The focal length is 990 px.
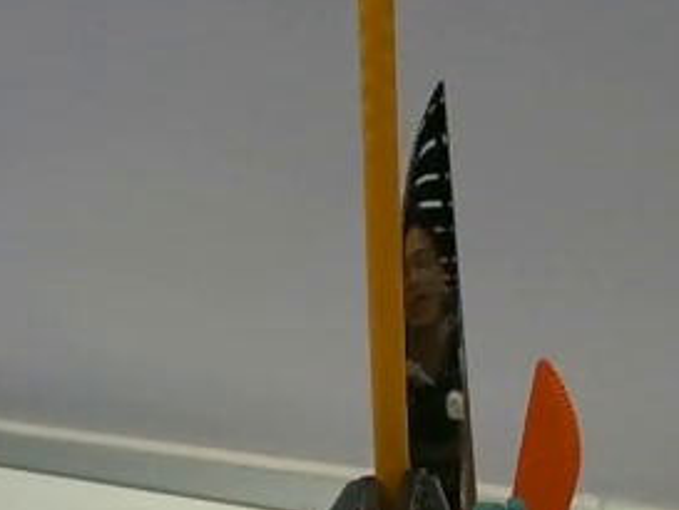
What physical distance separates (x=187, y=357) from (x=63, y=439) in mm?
137

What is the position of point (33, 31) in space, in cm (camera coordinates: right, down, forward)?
(-11.1, -8.1, 38.3)

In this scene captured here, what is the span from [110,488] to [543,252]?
0.961 ft

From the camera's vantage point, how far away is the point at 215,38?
35.1 centimetres

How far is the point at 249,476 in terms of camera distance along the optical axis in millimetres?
521

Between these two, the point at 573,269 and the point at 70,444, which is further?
the point at 70,444

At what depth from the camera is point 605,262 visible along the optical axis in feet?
1.164

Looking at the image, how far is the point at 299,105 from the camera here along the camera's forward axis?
0.357m

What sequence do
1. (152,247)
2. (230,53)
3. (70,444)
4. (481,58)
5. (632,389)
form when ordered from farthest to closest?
(70,444), (152,247), (632,389), (230,53), (481,58)

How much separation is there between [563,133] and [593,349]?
0.106 meters

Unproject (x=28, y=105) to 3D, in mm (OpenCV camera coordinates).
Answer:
(-123, -58, 414)

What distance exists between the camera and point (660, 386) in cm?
38.7

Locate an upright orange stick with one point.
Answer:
[381, 148]

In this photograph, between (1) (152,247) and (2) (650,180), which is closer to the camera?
(2) (650,180)

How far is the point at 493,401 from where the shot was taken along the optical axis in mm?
432

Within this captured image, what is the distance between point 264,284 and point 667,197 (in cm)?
18.6

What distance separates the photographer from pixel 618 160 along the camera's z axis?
12.61 inches

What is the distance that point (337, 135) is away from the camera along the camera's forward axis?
1.185ft
